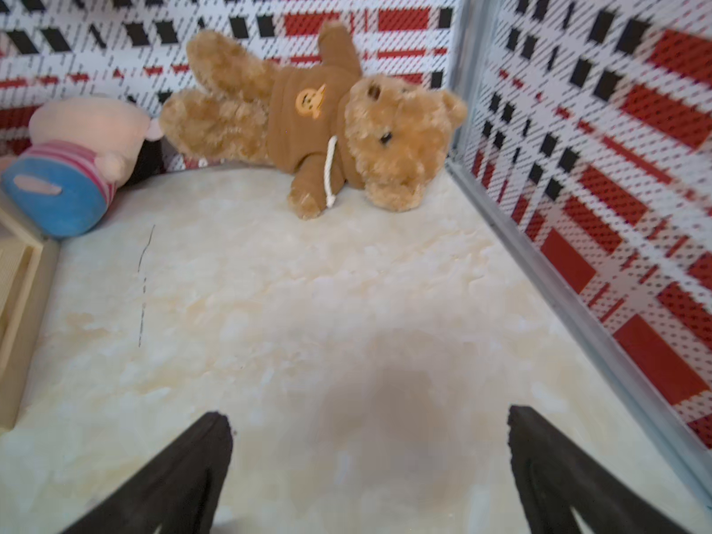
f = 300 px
Now determine: point (x=430, y=122) or point (x=360, y=430), which is farther from the camera? point (x=430, y=122)
Now determine: point (x=381, y=125) or point (x=410, y=385), which is farther from the camera? point (x=381, y=125)
Work out how far point (x=658, y=341) is from point (x=693, y=323). Use centimeters. 3.5
is the camera less than 70 centimetres away from point (x=333, y=202)
(yes/no) Yes
Depth reading at point (x=693, y=323)? Use centimeters. 22.8
Estimate how far from the lens point (x=658, y=341) is. Use centimeters. 25.7
How far are point (x=381, y=125) and point (x=360, y=430) from each other? Use centimeters. 25.4
